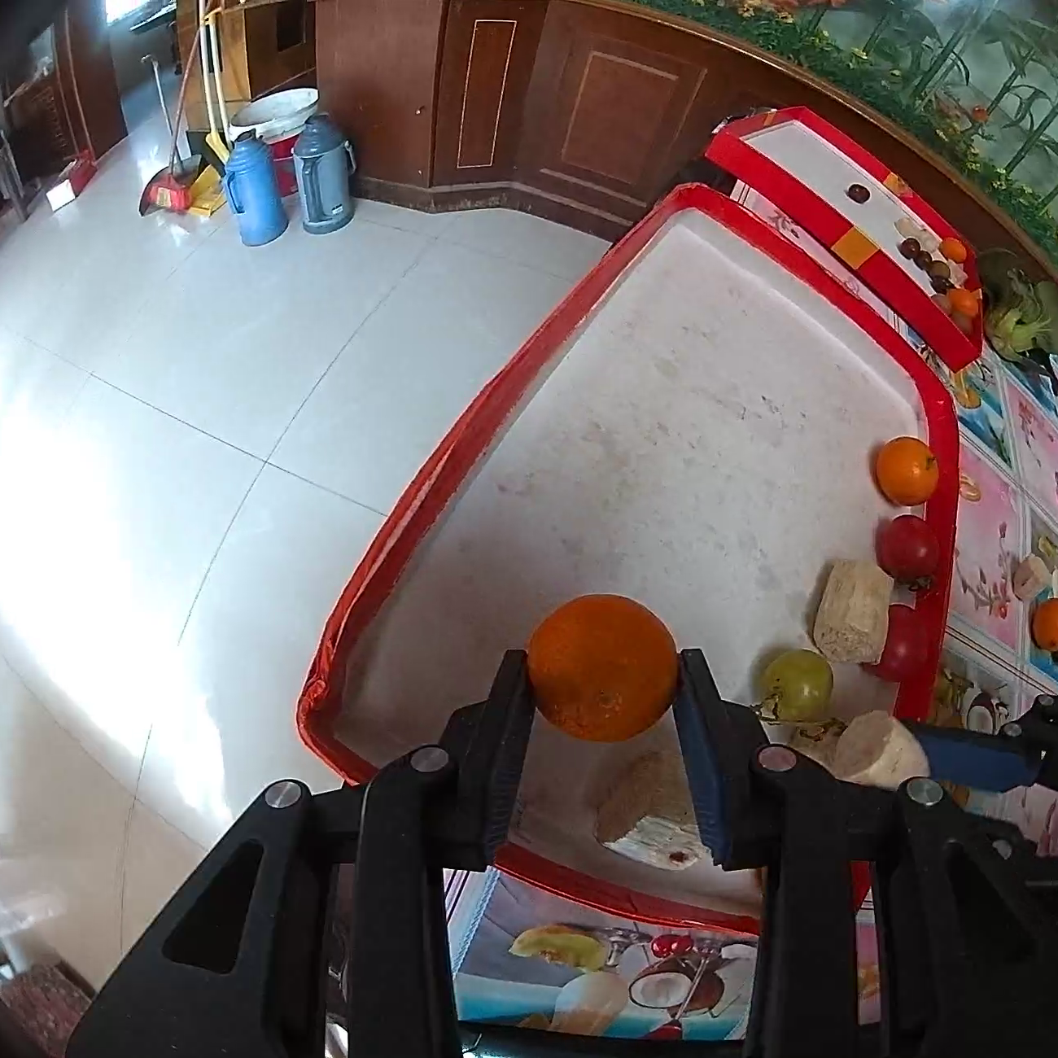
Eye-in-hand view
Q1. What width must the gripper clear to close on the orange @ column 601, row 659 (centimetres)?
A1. 3.3 cm

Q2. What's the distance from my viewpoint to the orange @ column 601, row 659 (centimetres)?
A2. 10.4 cm

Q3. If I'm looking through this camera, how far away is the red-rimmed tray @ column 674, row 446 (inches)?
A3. 7.5 in

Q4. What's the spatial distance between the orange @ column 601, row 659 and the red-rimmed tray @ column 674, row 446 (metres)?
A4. 0.109 m

